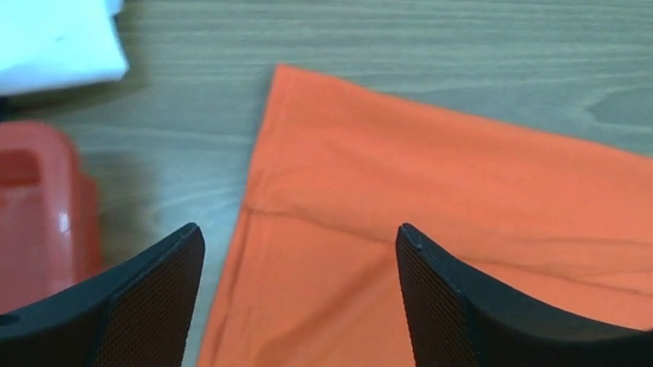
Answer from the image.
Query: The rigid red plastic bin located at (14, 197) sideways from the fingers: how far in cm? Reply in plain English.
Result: Something like 17.7 cm to the left.
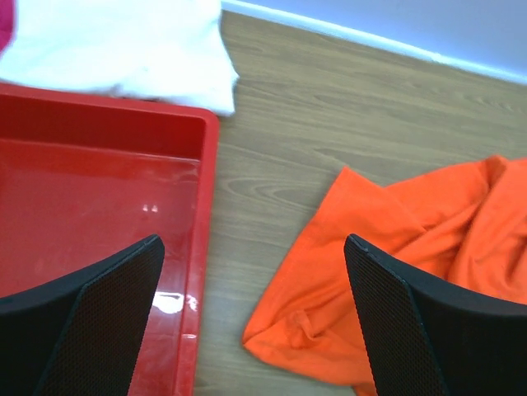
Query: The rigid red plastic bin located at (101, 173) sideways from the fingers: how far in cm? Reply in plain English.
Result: Something like 18.1 cm to the left.
